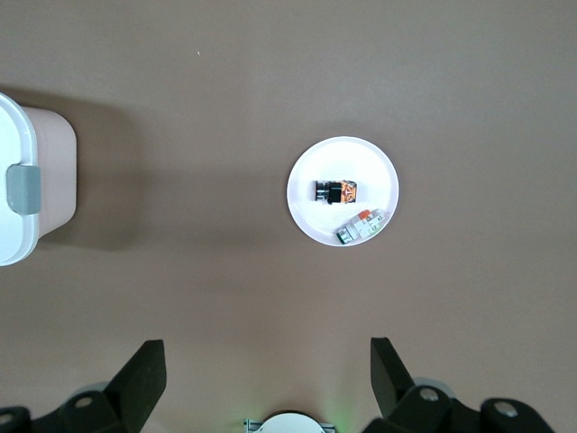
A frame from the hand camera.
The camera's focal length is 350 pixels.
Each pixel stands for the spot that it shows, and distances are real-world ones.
- need distance the point at 445,232 to the point at 224,87
- Roughly 0.445m
- Say which is nearer to the lens: the point at 411,405 or the point at 475,237.
- The point at 411,405
- How far away from the viewer does the point at 224,87 sit?
- Roughly 0.556m
- I want the one farther from the camera, the point at 151,62 or the point at 486,419.
- The point at 151,62
- How far is the point at 445,232 from where the picture was taken?
- Roughly 0.604m
